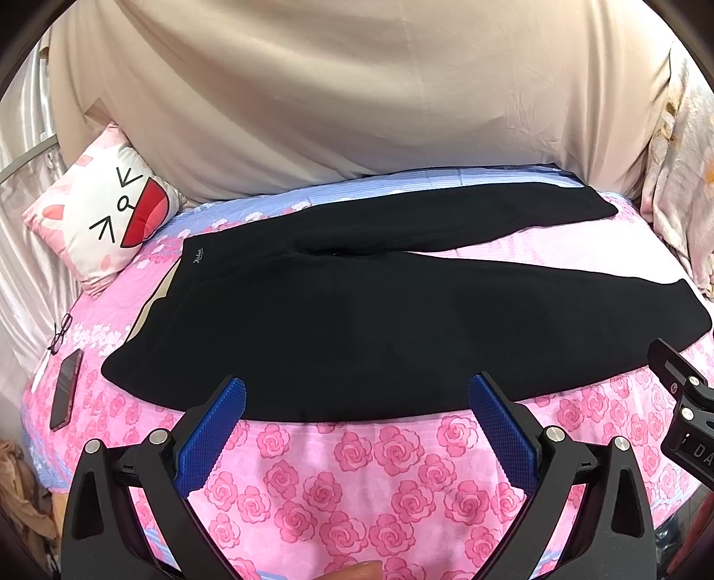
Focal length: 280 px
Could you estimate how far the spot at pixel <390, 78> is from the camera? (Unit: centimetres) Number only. 37.2
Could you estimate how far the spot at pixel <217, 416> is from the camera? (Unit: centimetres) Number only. 8.3
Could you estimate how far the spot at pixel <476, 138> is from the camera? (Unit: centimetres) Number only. 45.8
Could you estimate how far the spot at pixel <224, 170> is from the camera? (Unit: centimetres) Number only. 56.0
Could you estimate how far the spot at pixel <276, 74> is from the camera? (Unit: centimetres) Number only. 34.9
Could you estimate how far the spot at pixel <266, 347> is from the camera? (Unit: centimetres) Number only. 29.0
